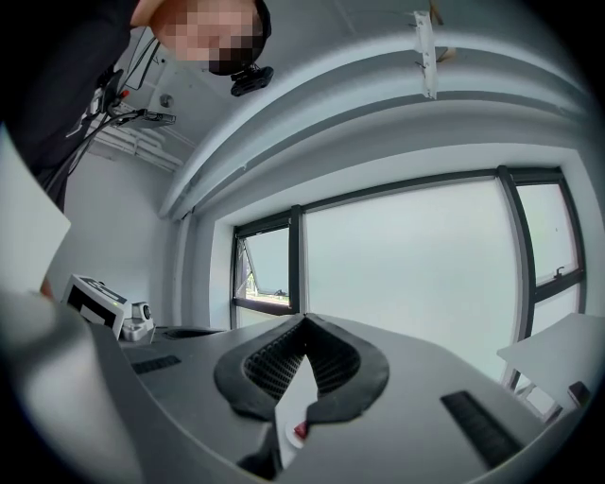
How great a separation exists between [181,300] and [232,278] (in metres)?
0.91

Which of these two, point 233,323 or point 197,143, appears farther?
point 197,143

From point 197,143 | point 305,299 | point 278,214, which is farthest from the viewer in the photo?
point 197,143

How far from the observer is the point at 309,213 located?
1210 millimetres

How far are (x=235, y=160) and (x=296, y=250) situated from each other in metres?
0.79

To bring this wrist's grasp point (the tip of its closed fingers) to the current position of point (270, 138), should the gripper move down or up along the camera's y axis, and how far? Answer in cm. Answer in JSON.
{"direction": "up", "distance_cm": 65.1}

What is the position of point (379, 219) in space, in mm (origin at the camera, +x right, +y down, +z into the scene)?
(519, -152, 912)

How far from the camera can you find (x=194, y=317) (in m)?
1.46

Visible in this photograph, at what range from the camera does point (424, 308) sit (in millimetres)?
674

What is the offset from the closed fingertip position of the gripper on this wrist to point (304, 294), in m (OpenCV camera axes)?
(0.012, 0.355, 0.961)

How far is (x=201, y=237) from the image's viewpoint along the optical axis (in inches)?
61.94

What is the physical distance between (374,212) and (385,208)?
0.252 ft

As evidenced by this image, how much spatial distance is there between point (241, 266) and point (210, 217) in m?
0.69

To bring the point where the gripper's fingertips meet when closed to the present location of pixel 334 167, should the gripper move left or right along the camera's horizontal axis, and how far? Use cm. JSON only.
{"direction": "right", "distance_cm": 17.9}

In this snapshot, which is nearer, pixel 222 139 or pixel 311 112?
pixel 311 112

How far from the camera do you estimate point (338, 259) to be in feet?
3.35

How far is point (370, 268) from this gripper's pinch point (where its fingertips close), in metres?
0.92

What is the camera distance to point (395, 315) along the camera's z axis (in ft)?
2.49

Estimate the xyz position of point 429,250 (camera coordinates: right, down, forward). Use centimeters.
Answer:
(77.5, 5.6, 71.6)

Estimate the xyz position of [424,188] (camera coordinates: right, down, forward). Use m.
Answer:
(0.810, -0.358, 0.759)

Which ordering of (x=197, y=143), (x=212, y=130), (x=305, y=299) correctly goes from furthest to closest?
(x=197, y=143) → (x=305, y=299) → (x=212, y=130)

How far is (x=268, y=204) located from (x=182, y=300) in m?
1.78

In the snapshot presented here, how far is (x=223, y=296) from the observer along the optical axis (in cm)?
139.5

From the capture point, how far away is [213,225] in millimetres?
1432

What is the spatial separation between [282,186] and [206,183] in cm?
71.3

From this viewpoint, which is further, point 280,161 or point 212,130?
point 280,161

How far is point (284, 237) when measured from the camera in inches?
53.24
